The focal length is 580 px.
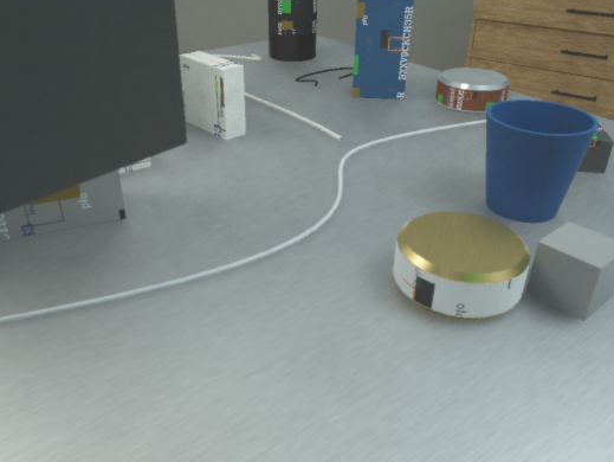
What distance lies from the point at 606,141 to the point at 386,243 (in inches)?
10.03

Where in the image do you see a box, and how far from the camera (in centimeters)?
(382,39), 70.9 centimeters

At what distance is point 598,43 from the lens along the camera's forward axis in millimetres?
1945

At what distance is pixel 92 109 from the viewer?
0.262 metres

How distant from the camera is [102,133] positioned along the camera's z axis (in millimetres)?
271

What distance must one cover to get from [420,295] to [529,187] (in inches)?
5.95

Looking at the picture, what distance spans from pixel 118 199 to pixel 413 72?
540 millimetres

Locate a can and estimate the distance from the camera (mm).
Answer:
(460,264), 361 mm

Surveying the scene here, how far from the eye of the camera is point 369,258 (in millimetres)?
428

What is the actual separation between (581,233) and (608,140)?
0.207 metres

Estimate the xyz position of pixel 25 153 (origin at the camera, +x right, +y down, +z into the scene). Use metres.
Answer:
(-0.121, -0.033, 0.244)

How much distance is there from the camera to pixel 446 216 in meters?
0.413

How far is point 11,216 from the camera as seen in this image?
431 millimetres

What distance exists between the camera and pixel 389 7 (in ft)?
2.261

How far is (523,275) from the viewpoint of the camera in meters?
0.367

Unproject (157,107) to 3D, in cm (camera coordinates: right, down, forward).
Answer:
(-7.6, -6.3, 29.1)
